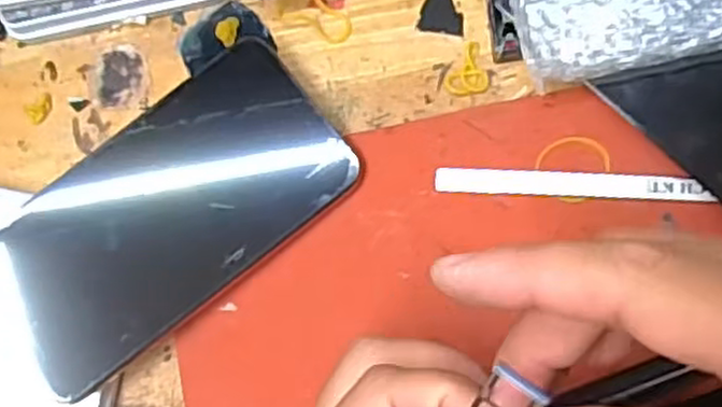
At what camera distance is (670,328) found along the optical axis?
0.521 ft

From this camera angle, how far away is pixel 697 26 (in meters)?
0.29

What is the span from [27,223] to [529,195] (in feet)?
0.63

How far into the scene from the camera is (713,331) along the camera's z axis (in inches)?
6.13

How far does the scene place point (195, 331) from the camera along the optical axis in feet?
1.02

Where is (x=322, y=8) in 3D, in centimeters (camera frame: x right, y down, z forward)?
(-1.7, -8.1, 33.7)

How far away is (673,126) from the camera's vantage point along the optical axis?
0.988 feet

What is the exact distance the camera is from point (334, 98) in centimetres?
33.1

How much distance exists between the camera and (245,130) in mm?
315

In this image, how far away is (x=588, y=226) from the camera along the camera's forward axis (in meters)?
0.31

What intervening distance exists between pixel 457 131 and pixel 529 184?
0.04 meters

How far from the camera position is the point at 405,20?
33.5 cm

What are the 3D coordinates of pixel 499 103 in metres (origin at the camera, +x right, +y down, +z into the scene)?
(0.056, -0.039, 0.322)

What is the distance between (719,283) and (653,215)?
0.525ft

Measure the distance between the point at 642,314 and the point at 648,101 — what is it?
0.16 metres

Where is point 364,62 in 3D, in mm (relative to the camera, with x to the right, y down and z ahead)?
(1, -58, 335)
